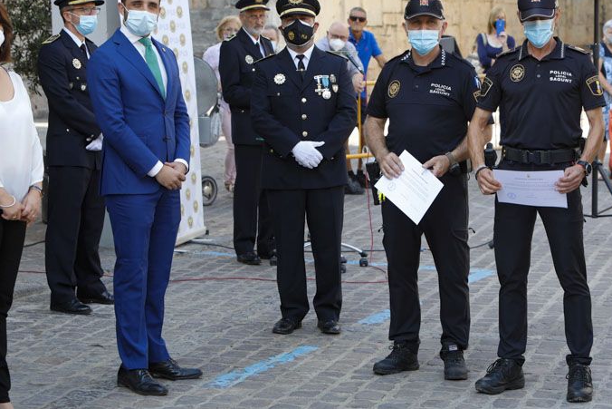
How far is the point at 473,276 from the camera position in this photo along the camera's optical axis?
10166 mm

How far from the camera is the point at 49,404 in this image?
6.87 metres

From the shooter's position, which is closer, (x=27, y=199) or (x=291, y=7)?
(x=27, y=199)

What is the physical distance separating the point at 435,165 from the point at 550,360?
1306 millimetres

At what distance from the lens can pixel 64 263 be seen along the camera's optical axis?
9.13 meters

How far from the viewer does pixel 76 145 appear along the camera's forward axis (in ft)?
29.9

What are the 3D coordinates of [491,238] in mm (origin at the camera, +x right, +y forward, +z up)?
(1551, 11621, -289)

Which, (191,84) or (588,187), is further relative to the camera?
(588,187)

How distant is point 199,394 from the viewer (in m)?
6.97

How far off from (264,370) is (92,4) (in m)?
2.92

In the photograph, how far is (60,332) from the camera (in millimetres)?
8570

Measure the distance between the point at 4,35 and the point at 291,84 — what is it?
2.47 m

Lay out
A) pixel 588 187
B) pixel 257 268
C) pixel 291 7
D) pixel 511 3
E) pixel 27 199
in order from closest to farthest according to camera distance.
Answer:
pixel 27 199 → pixel 291 7 → pixel 257 268 → pixel 588 187 → pixel 511 3

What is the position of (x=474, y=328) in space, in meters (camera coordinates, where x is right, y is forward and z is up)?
(1.02, 8.37, -0.75)

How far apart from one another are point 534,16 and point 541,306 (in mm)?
2828

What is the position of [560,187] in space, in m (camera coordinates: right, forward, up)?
(1.22, 6.60, 0.08)

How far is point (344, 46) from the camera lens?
14277 millimetres

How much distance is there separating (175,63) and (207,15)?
17993 millimetres

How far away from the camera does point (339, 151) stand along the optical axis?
8438mm

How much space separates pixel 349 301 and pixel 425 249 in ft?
7.16

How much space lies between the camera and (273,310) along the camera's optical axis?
29.8 ft

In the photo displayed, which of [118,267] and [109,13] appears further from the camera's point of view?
[109,13]

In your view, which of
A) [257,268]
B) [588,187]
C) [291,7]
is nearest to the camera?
[291,7]
